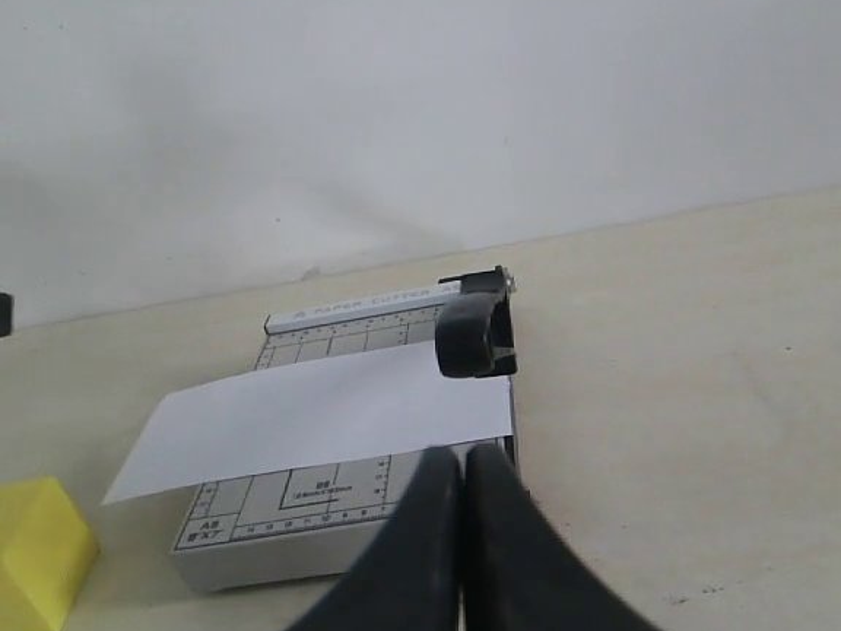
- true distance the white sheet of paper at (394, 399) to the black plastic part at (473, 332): 232 mm
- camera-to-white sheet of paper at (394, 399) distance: 449 mm
